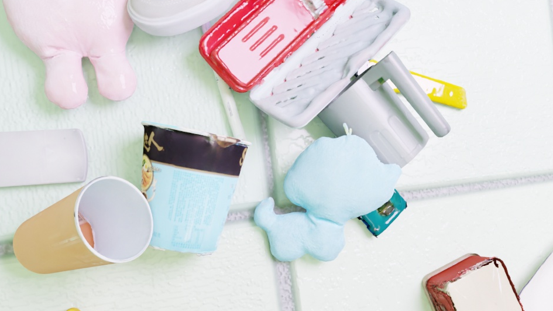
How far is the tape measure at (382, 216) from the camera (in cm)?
62.9
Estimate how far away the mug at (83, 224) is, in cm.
50.2
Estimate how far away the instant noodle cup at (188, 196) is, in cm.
54.3
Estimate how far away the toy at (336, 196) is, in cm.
58.0
